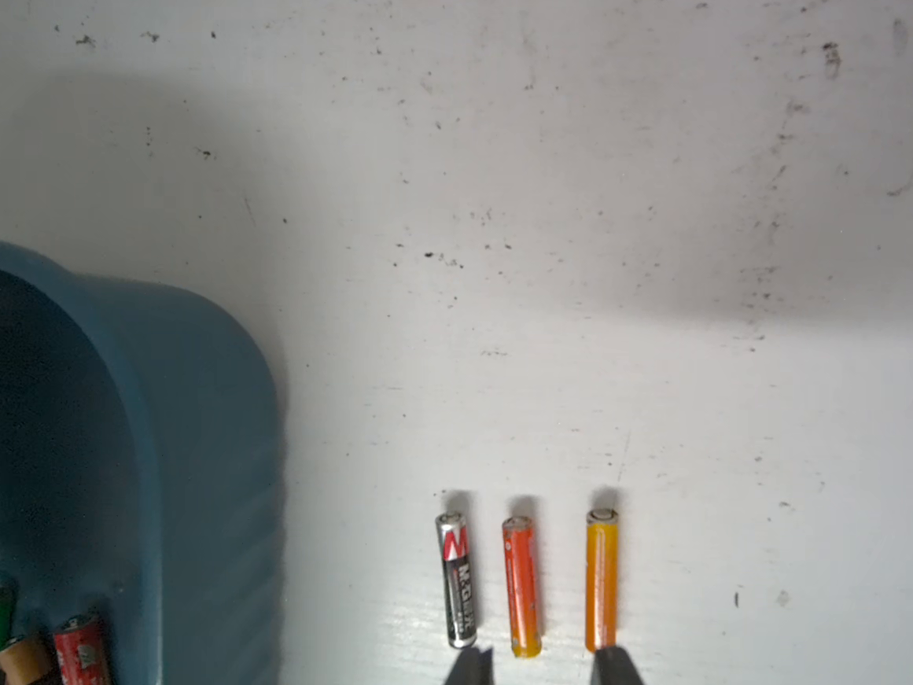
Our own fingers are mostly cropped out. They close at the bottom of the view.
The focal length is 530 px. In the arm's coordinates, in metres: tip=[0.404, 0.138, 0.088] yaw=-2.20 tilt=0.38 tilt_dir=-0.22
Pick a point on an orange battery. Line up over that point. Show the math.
Orange battery: pixel (520, 527)
Spot straight below the gripper: (570, 510)
Offset right in the picture: about -0.015 m
Offset up in the picture: about -0.003 m
Picture right, in the arm's axes = (cos(yaw), sin(yaw)) = (cos(-2.20), sin(-2.20)) = (-0.589, -0.808)
Picture up, in the arm's axes = (-sin(yaw), cos(yaw)) = (0.808, -0.589)
Move = offset right * picture right + offset up * picture up = -0.015 * (-0.589, -0.808) + (-0.003) * (0.808, -0.589) = (0.006, 0.014) m
Goal = tip + move = (0.404, 0.138) + (0.006, 0.014) = (0.410, 0.152) m
Length of the move = sqrt(0.006^2 + 0.014^2) = 0.015 m
Lined up before moving (within 0.02 m)? 0.015 < 0.02, so yes
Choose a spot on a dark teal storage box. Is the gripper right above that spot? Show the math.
Dark teal storage box: pixel (33, 415)
Spot straight below the gripper: (570, 510)
Offset right in the picture: about -0.207 m
Offset up in the picture: about 0.023 m
Picture right, in the arm's axes = (cos(yaw), sin(yaw)) = (cos(-2.20), sin(-2.20)) = (-0.589, -0.808)
Picture up, in the arm's axes = (-sin(yaw), cos(yaw)) = (0.808, -0.589)
Move = offset right * picture right + offset up * picture up = -0.207 * (-0.589, -0.808) + 0.023 * (0.808, -0.589) = (0.141, 0.154) m
Goal = tip + move = (0.404, 0.138) + (0.141, 0.154) = (0.545, 0.292) m
Length of the move = sqrt(0.141^2 + 0.154^2) = 0.209 m
Lined up (within 0.02 m)? 0.209 >= 0.02, so no
